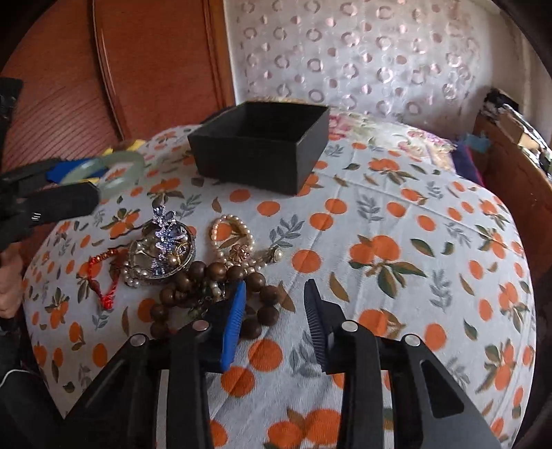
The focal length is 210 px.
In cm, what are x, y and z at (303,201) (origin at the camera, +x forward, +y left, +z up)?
(20.0, -2.7, 3.0)

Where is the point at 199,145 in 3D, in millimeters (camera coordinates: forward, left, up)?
(203, 80, 93)

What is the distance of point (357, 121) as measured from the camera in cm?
99.8

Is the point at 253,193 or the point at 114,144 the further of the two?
the point at 114,144

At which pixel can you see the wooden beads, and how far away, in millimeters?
[207,276], 137 millimeters

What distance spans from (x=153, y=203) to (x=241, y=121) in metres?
0.168

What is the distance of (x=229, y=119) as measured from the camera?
0.254 m

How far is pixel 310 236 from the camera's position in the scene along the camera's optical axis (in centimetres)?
17.1

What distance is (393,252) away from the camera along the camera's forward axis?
15.4cm

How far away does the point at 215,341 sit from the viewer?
2.80 inches

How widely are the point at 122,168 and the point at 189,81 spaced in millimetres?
929

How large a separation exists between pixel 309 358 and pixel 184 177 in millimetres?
244

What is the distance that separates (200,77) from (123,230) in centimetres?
118.3

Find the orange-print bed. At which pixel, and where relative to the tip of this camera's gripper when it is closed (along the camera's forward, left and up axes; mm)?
(397,249), offset (26, -100, 23)

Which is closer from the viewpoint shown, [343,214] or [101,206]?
[343,214]

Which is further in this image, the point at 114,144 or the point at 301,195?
the point at 114,144

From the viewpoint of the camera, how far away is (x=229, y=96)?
6.310 ft

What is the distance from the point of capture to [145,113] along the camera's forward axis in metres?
0.729

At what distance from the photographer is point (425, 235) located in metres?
0.161
